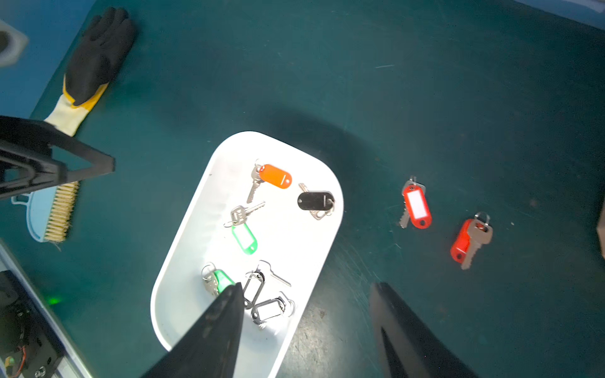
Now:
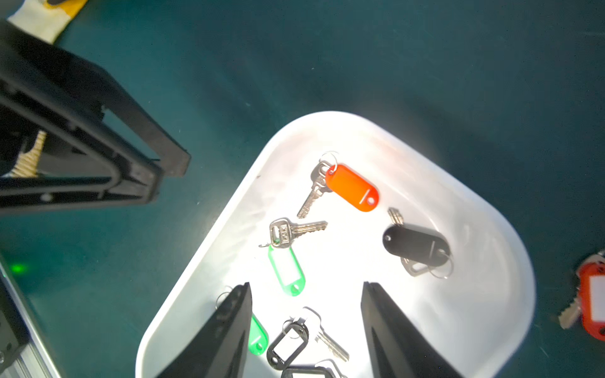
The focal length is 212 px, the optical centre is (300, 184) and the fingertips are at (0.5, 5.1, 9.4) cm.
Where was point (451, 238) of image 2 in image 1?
[333, 191]
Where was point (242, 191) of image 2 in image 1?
[201, 185]
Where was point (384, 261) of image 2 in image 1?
[301, 216]
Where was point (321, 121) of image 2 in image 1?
[242, 139]
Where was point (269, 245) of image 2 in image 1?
[232, 225]
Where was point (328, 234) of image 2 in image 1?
[268, 208]
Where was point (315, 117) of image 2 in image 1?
[236, 136]
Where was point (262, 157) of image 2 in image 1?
[210, 164]
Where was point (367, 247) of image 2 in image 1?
[291, 210]
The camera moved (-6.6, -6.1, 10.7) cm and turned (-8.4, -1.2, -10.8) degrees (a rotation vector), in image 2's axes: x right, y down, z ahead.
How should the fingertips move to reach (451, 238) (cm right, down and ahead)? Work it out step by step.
Same point in image 1: (333, 191)
Lens distortion: small
Without the rotation = (333, 191) rotated by (8.4, 1.2, 10.8) degrees = (339, 167)
Disparity in x = 339 - 451 = -112 px
Pixels from centre = 339 - 300 = 39 px
Depth = (focal length * move right - pixels from centre * move ahead) / disparity = (212 * (-6.6) - 39 * 10.7) / (-112) = (-1399.2 - 417.3) / (-112) = -1816.5 / (-112) = 16.2 cm
Right of the camera ≈ 11.6 cm
Down from the camera ≈ 3.9 cm
Offset = (right, down, depth) - fingertips = (11.6, 3.9, 16.2) - (0.5, 5.1, 9.4) = (11.1, -1.2, 6.8) cm
Would closing now pinch that exact spot? no
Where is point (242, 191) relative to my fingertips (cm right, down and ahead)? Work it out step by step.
Same point in image 1: (201, 185)
Lens distortion: small
Without the rotation = (201, 185) rotated by (8.4, 1.2, 10.8) degrees = (209, 136)
Disparity in y = 136 - 191 = -55 px
Pixels from centre = 136 - 184 = -48 px
Depth = (focal length * move down - pixels from centre * move ahead) / disparity = (212 * (-6.1) - (-48) * 10.7) / (-55) = (-1293.2 - (-513.6)) / (-55) = -779.6 / (-55) = 14.2 cm
Right of the camera = (x - centre x) * depth / focal length = (242 - 300) * 14.2 / 212 = -3.9 cm
Down from the camera = (y - centre y) * depth / focal length = (191 - 184) * 14.2 / 212 = 0.5 cm
Offset = (right, down, depth) - fingertips = (-3.9, 0.5, 14.2) - (0.5, 5.1, 9.4) = (-4.4, -4.6, 4.8) cm
Would closing now pinch that exact spot? no
